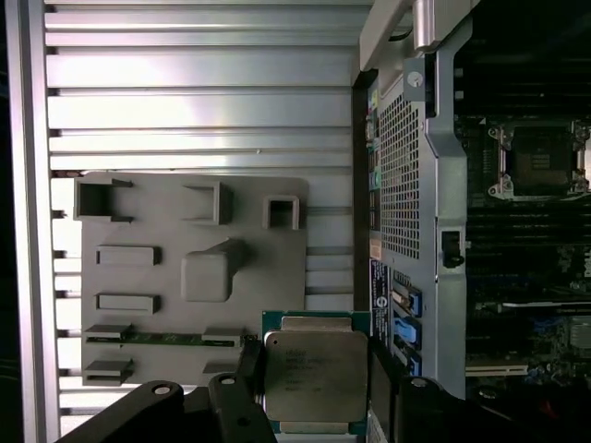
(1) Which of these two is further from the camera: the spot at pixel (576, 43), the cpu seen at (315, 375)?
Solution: spot at pixel (576, 43)
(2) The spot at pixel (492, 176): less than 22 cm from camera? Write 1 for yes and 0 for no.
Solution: 0
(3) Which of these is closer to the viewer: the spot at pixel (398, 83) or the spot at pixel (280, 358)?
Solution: spot at pixel (280, 358)
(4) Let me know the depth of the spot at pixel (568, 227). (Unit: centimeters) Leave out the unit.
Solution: 34.8
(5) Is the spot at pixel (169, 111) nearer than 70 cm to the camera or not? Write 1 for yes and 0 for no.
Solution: 1
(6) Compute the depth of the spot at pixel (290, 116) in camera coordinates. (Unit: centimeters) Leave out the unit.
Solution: 35.7
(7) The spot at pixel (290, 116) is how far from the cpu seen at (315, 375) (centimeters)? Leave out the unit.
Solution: 26.8
